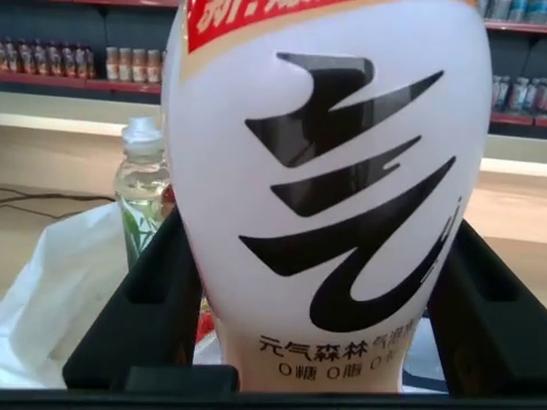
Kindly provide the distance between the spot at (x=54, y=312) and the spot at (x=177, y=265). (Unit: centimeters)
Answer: ~33.3 centimeters
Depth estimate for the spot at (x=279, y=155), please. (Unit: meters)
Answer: ~0.062 meters
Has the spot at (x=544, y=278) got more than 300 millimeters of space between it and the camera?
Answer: Yep
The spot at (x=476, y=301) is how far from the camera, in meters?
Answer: ~0.080 meters
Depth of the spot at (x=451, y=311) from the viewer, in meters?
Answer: ~0.089 meters
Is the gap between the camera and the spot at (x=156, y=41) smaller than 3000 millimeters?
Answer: Yep
